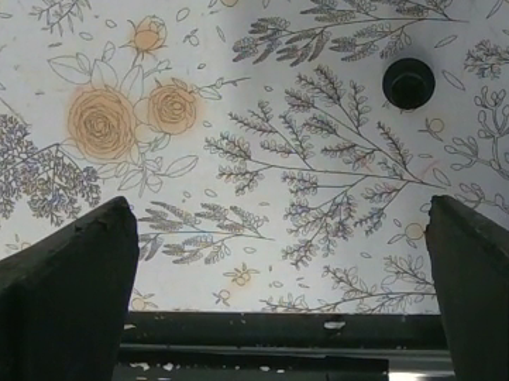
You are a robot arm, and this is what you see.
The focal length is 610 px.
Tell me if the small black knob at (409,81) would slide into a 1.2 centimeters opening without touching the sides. Nope.
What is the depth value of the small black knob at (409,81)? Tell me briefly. Approximately 28.4 centimeters.
